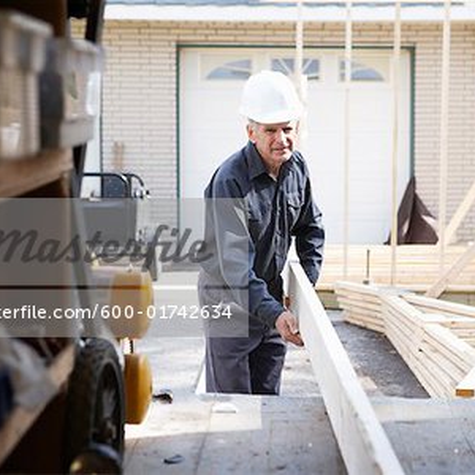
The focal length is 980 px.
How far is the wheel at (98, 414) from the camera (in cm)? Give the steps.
Edge pixels: (96, 337), (93, 473)
Actual size ≈ 37.5 cm
Size in the image = √((96 − 93)² + (473 − 337)²) = 136 px
Depth = focal length × actual size ÷ size in the image = 980 × 37.5 ÷ 136 = 270.2 cm
